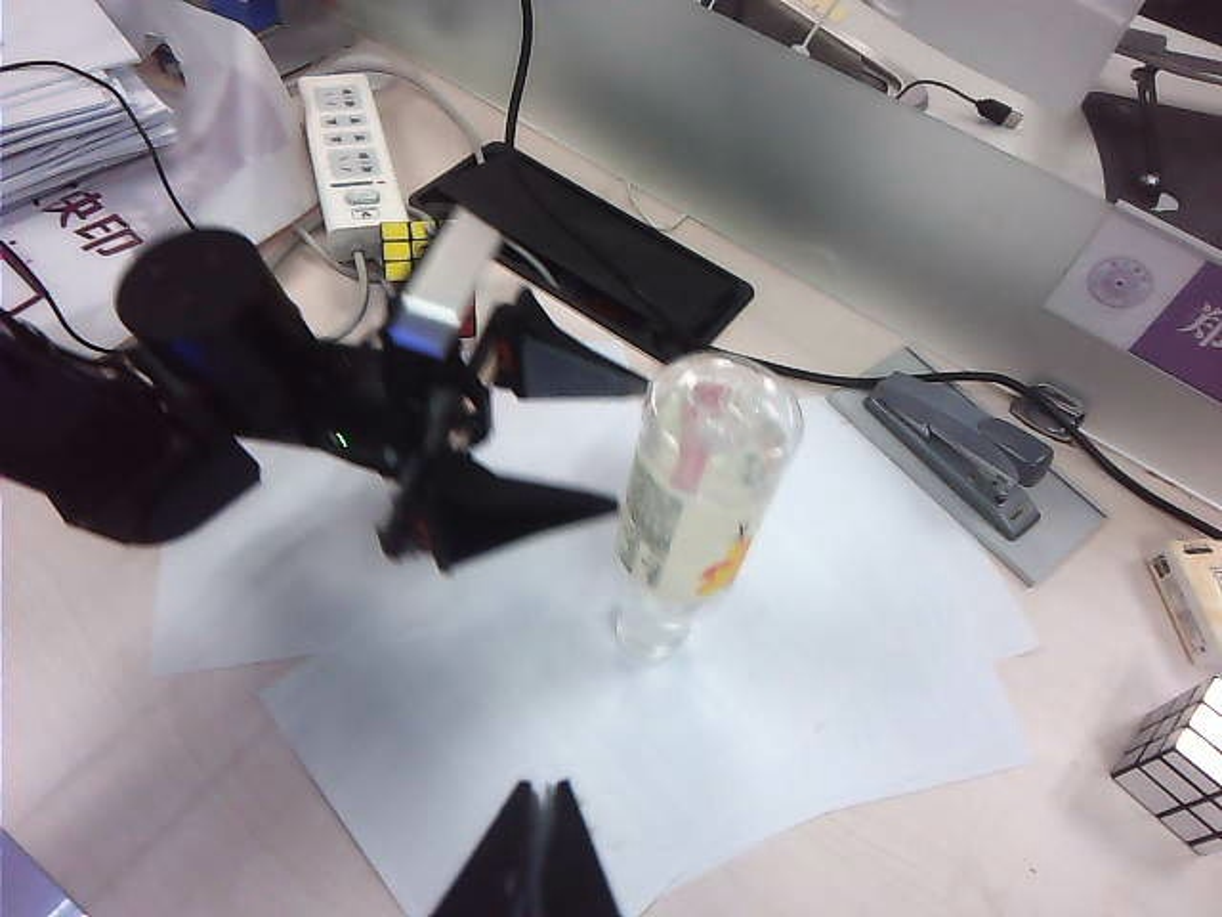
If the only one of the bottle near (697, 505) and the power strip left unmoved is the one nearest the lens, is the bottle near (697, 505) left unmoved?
yes
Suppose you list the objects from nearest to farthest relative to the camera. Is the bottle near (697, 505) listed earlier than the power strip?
yes
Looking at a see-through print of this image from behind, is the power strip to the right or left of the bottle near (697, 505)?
right
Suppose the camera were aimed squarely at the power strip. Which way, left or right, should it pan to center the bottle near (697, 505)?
right
